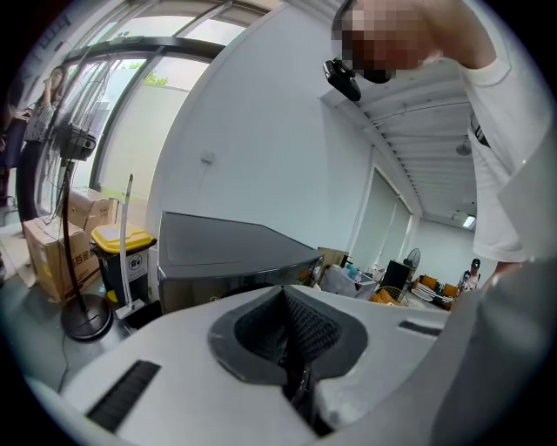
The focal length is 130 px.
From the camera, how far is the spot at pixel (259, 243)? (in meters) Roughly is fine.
0.47 meters from the camera.

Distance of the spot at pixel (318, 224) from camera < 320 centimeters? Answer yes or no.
yes

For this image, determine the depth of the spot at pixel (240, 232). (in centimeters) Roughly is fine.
I'd estimate 56 centimeters.

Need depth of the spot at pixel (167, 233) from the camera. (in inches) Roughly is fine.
Maybe 12 inches.

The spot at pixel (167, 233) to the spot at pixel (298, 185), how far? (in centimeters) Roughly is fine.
Roughly 116 centimeters in a straight line.

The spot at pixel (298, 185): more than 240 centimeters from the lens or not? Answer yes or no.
no

